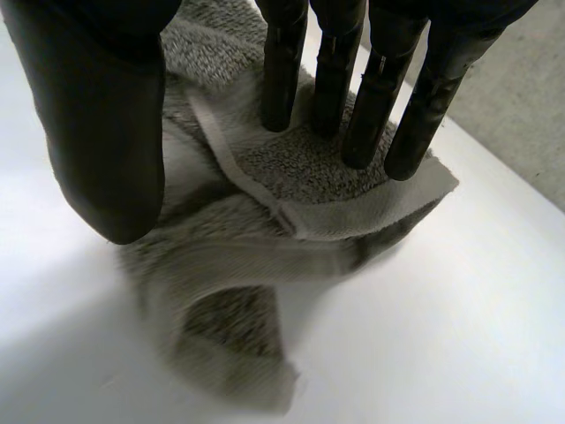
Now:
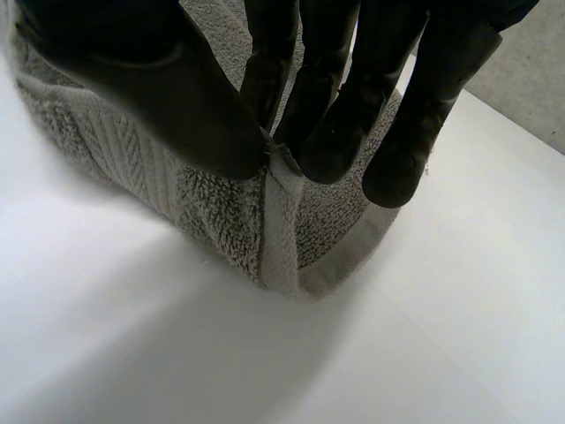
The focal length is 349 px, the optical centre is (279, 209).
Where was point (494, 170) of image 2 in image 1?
[482, 219]
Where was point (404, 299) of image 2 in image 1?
[380, 412]
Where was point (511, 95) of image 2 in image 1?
[499, 132]
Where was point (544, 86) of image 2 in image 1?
[532, 126]
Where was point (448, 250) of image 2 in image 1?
[434, 331]
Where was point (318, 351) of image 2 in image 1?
out of view
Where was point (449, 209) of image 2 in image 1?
[436, 274]
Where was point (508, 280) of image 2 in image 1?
[500, 370]
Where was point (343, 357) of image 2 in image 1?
out of view
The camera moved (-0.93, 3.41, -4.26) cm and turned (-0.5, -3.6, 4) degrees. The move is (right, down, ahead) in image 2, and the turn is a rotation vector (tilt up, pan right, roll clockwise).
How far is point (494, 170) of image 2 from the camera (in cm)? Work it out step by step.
Same point in image 1: (482, 219)
Lens distortion: small
With the camera's turn undone = (482, 219) rotated by (0.5, 3.6, -4) degrees = (513, 201)
Parallax in y = 201 − 170 = 31 px
Pixels from centre = 201 − 209 = -8 px
Depth = (focal length × move down − pixels from centre × move ahead) / parallax = (349 × 3.41 − (-8) × (-4.26)) / 31 = (1190.09 − 34.08) / 31 = 1156.01 / 31 = 37.3 cm
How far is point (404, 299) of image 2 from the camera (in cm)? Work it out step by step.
Same point in image 1: (380, 412)
Lens distortion: small
With the camera's turn undone = (380, 412) rotated by (0.5, 3.6, -4) degrees = (418, 404)
Parallax in y = 404 − 299 = 105 px
Pixels from centre = 404 − 209 = 195 px
Depth = (focal length × move down − pixels from centre × move ahead) / parallax = (349 × 3.41 − 195 × (-4.26)) / 105 = (1190.09 − (-830.7)) / 105 = 2020.79 / 105 = 19.2 cm
